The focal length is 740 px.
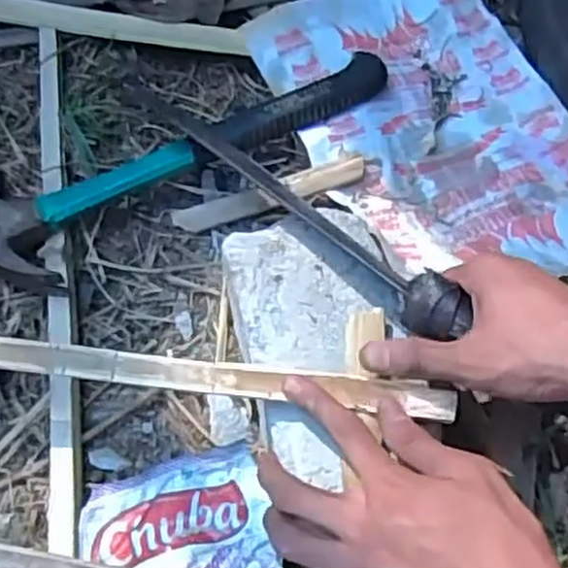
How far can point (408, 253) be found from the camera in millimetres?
534

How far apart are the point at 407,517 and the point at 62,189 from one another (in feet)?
1.114

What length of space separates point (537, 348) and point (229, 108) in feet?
1.153

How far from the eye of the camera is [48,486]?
470 millimetres

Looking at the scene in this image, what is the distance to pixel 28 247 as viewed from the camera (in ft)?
1.704

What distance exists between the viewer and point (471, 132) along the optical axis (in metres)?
0.587

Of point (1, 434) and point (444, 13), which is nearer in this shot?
point (1, 434)

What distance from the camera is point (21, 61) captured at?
62.7cm

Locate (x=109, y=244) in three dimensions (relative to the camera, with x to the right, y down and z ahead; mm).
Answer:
(-129, -31, 551)

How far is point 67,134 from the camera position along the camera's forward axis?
571 mm

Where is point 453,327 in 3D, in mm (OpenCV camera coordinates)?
(93, 23, 408)

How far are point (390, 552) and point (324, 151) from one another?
12.02 inches

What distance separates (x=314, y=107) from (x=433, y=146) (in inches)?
3.94

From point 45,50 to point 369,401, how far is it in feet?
1.364

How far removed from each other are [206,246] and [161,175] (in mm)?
61

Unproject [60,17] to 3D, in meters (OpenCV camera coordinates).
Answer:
(-0.191, -0.229, 0.629)

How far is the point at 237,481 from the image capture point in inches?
18.16

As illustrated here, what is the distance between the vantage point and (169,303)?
0.535 meters

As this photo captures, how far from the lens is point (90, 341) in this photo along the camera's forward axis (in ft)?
1.704
